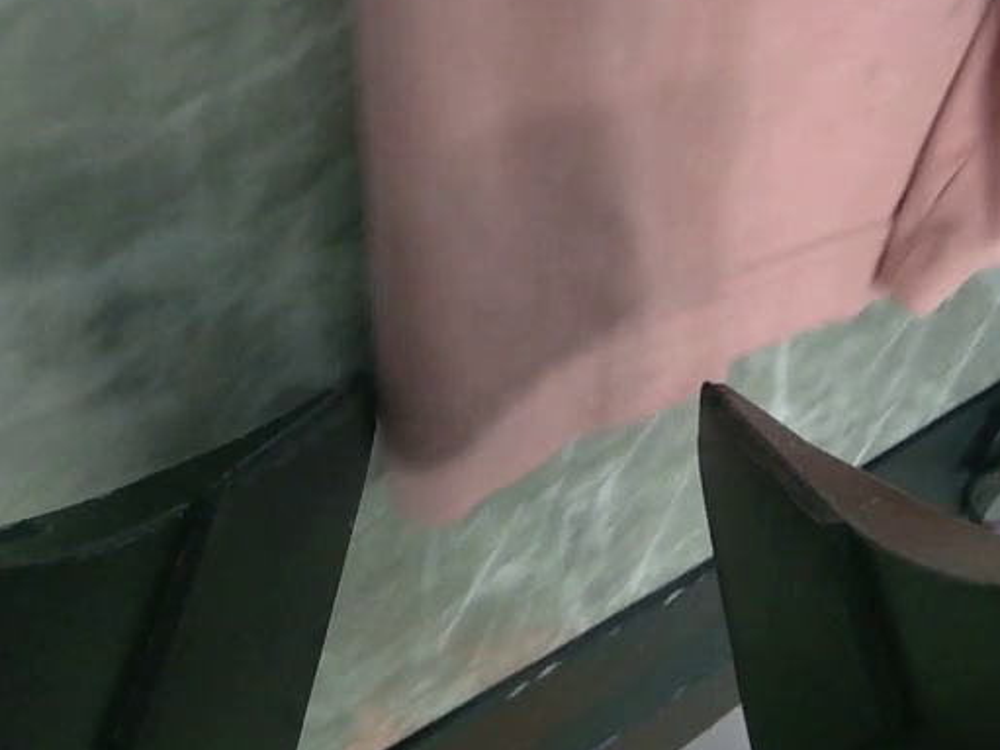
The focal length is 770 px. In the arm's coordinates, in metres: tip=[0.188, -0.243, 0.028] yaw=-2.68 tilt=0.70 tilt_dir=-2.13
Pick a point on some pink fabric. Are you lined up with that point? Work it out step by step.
Pink fabric: pixel (715, 89)
Spot straight below the gripper: (501, 370)
Offset right in the image ≈ 0.059 m
Offset up in the image ≈ 0.048 m
Image right, in the arm's axes = (cos(yaw), sin(yaw)) = (cos(-2.68), sin(-2.68)) = (-0.895, -0.445)
Image up, in the arm's axes = (-sin(yaw), cos(yaw)) = (0.445, -0.895)
Move = offset right · image right + offset up · image up = 0.059 · (-0.895, -0.445) + 0.048 · (0.445, -0.895) = (-0.031, -0.069) m
Goal = tip + move = (0.188, -0.243) + (-0.031, -0.069) = (0.157, -0.312) m
Length of the move = √((-0.031)² + (-0.069)²) = 0.076 m
Lined up (within 0.02 m)? 0.076 ≥ 0.02, so no
